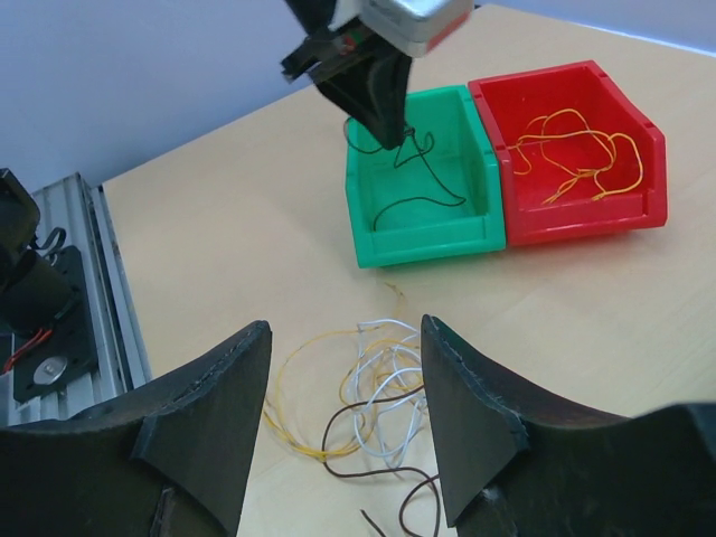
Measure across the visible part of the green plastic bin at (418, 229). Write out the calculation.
Physical size ≈ 11.9 cm
Opposite edges: (346, 185), (498, 165)
Size in pixels = √((498 − 346)² + (185 − 165)²) = 153 px
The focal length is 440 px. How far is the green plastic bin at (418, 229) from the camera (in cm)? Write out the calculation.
Distance = focal length × physical size ÷ size in pixels = 440 × 11.9 ÷ 153 = 34.2 cm
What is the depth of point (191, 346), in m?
0.384
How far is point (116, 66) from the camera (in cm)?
58.5
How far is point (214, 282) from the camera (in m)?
0.431
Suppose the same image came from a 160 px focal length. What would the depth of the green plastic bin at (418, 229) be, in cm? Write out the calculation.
Distance = focal length × physical size ÷ size in pixels = 160 × 11.9 ÷ 153 = 12.4 cm
